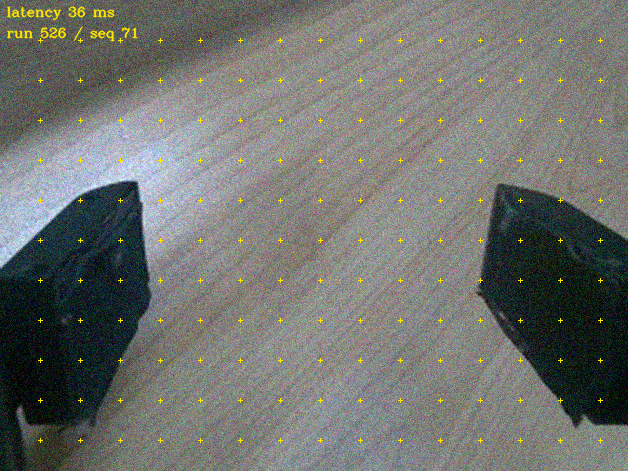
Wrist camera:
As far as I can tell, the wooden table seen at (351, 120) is 17.9 centimeters from the camera.
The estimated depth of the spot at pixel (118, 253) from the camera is 8.7 centimeters.
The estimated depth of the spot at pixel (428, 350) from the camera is 15.9 centimeters.
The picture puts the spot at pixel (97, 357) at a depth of 7.9 centimeters.
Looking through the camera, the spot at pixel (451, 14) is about 23.5 centimeters away.
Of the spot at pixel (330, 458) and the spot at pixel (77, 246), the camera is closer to the spot at pixel (77, 246).
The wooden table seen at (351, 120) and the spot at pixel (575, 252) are 11.3 centimeters apart.
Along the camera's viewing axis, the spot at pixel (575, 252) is 7.9 centimeters out.
